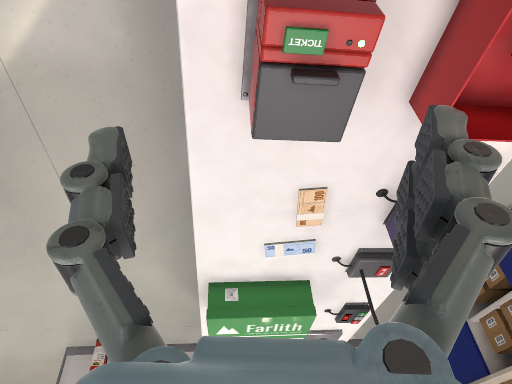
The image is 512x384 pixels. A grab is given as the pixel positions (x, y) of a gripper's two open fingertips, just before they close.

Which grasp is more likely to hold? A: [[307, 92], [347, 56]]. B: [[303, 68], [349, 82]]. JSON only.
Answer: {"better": "A", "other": "finger_hits_object"}

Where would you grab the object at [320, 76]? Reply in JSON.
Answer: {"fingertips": [[284, 66], [342, 81]]}

